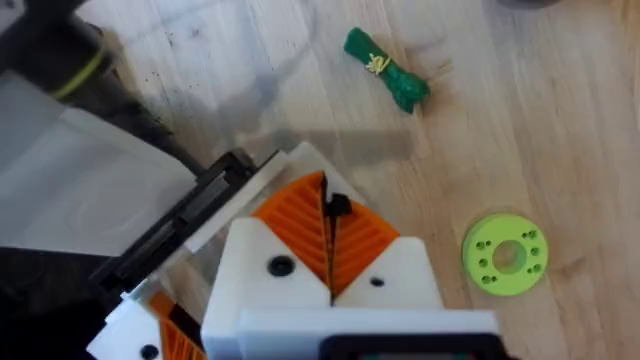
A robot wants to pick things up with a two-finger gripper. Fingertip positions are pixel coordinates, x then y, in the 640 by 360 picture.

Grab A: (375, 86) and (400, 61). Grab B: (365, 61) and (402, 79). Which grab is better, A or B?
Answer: A

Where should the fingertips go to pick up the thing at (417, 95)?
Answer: [[371, 87], [396, 53]]

